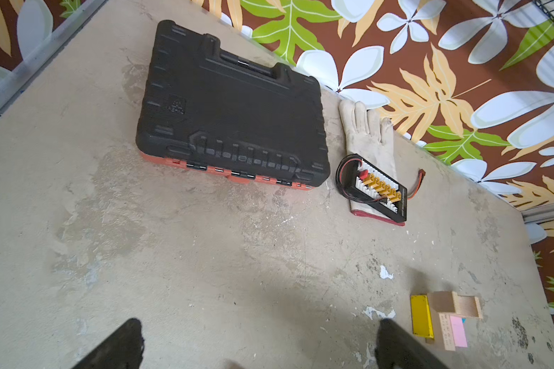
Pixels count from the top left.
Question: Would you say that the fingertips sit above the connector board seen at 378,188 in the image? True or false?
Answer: false

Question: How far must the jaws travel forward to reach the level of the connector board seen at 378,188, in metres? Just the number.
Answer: 0.322

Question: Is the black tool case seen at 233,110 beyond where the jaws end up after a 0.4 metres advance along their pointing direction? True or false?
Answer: false

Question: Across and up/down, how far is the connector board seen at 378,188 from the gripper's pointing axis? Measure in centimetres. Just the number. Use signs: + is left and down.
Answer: -21.6, 8.6

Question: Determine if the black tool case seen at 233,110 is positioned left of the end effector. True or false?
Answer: true

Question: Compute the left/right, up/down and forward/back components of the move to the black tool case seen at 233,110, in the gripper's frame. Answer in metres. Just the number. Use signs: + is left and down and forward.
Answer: 0.030, -0.044, 0.272

